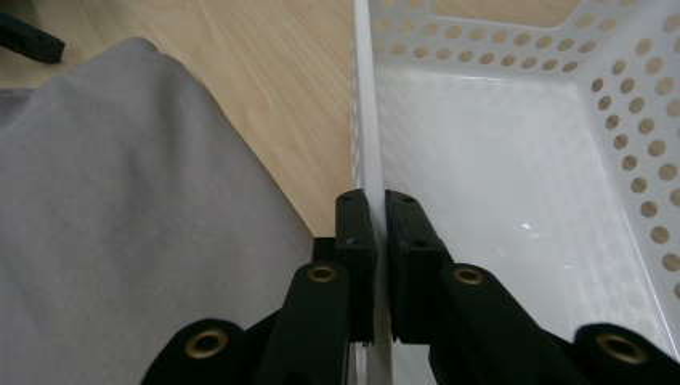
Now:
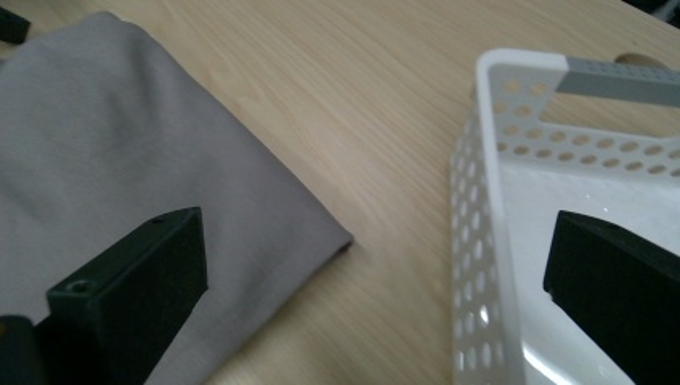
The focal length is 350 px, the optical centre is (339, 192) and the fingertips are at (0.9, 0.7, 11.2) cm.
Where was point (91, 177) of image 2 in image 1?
[93, 271]
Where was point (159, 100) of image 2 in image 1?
[184, 155]
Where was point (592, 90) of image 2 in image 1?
out of view
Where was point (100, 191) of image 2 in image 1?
[101, 291]
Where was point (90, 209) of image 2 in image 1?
[87, 316]
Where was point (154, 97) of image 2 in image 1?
[179, 151]
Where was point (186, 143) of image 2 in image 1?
[209, 215]
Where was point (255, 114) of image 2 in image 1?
[292, 170]
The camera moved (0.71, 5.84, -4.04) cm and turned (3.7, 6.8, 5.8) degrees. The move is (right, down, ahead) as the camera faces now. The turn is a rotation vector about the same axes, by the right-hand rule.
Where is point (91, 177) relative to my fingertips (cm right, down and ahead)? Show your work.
Match in image 1: (93, 271)
Lens distortion: small
Without the rotation = (93, 271) rotated by (-3.7, -6.8, -5.8) degrees = (31, 334)
Parallax in y = 334 − 177 = 157 px
Pixels from centre = 334 − 192 = 142 px
Depth = (focal length × move down − pixels from centre × move ahead) / parallax = (350 × 5.84 − 142 × (-4.04)) / 157 = (2044 − (-573.68)) / 157 = 2617.68 / 157 = 16.7 cm
Right of the camera = (x − centre x) × depth / focal length = (91 − 339) × 16.7 / 350 = -11.8 cm
Down from the camera = (y − centre y) × depth / focal length = (177 − 192) × 16.7 / 350 = -0.7 cm
From the fingertips = (right, down, depth) − fingertips = (-11.8, -0.7, 16.7) − (0.9, 0.7, 11.2) = (-12.7, -1.4, 5.5) cm
Between the fingers? no
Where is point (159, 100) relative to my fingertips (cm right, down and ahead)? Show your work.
Match in image 1: (184, 155)
Lens distortion: small
Without the rotation = (184, 155) rotated by (-3.7, -6.8, -5.8) degrees = (130, 195)
Parallax in y = 195 − 100 = 95 px
Pixels from centre = 195 − 192 = 3 px
Depth = (focal length × move down − pixels from centre × move ahead) / parallax = (350 × 5.84 − 3 × (-4.04)) / 95 = (2044 − (-12.12)) / 95 = 2056.12 / 95 = 21.6 cm
Right of the camera = (x − centre x) × depth / focal length = (159 − 339) × 21.6 / 350 = -11.1 cm
Down from the camera = (y − centre y) × depth / focal length = (100 − 192) × 21.6 / 350 = -5.7 cm
From the fingertips = (right, down, depth) − fingertips = (-11.1, -5.7, 21.6) − (0.9, 0.7, 11.2) = (-12.0, -6.4, 10.4) cm
Between the fingers? no
